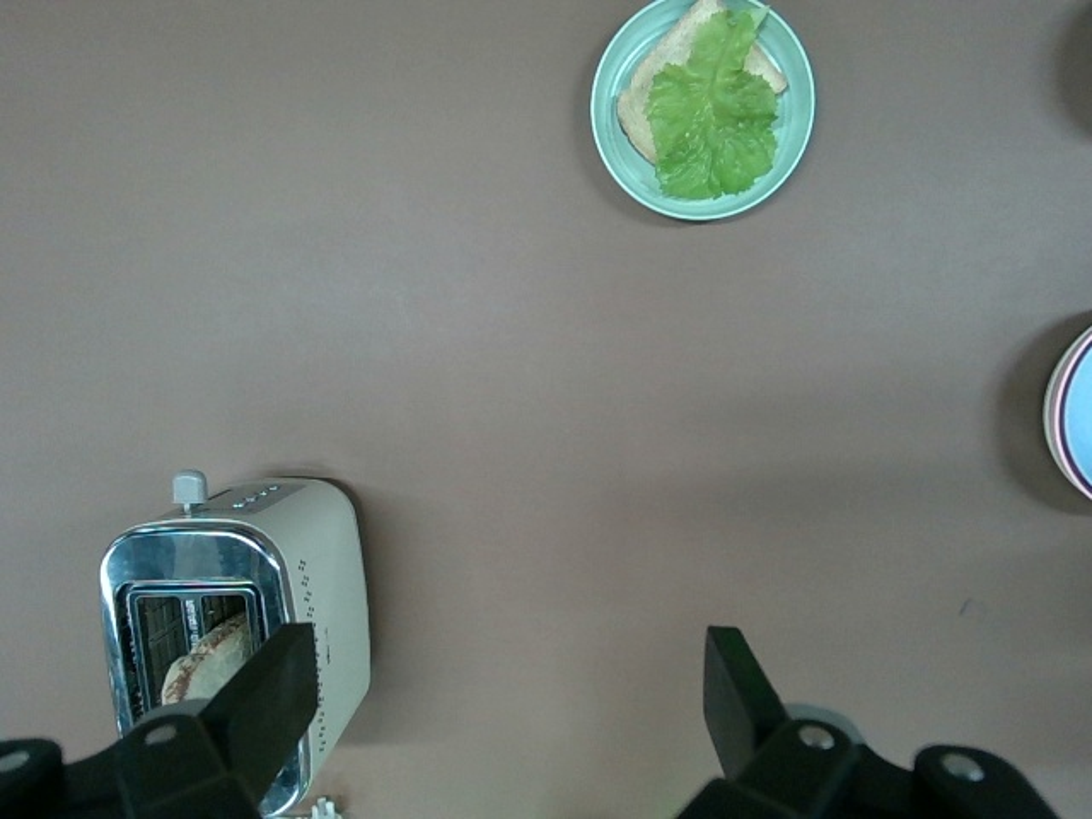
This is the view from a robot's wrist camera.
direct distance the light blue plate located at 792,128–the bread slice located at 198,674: 66.1 centimeters
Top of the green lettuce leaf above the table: 4.2 centimeters
